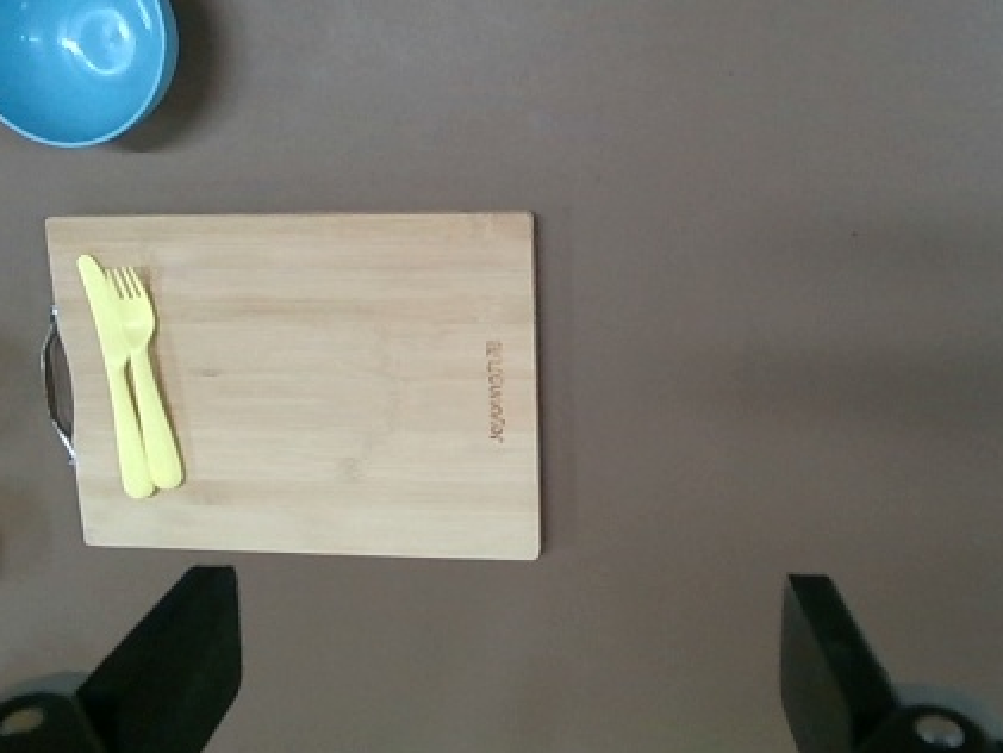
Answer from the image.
The way the wooden cutting board near (327, 387) must go, vertically in the frame, to land at the blue bowl near (65, 29) is up.
For the wooden cutting board near (327, 387) to get to the blue bowl near (65, 29), it must be dragged across the image to the left.
